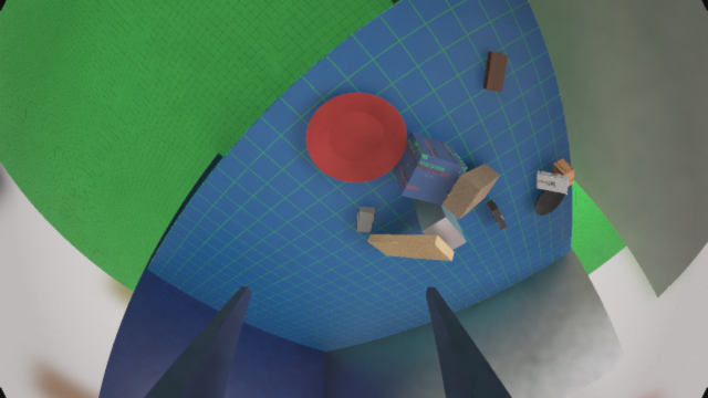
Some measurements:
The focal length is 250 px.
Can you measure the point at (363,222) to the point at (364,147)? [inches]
6.5 inches.
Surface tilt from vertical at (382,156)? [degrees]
67 deg.
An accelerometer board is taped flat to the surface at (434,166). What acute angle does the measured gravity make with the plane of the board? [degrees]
90 deg.
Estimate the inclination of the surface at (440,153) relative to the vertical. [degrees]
0 deg.
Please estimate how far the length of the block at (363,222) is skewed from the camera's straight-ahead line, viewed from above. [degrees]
9 deg.
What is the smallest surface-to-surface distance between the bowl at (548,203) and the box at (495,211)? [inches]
3.5 inches.
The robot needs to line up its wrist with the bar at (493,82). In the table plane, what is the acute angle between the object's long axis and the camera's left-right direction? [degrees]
89 deg.
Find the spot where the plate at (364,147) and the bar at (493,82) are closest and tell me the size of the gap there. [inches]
5.9 inches.
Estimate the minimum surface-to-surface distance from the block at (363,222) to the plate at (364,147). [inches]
2.8 inches.
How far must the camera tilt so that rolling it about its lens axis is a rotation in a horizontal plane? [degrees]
40 deg.
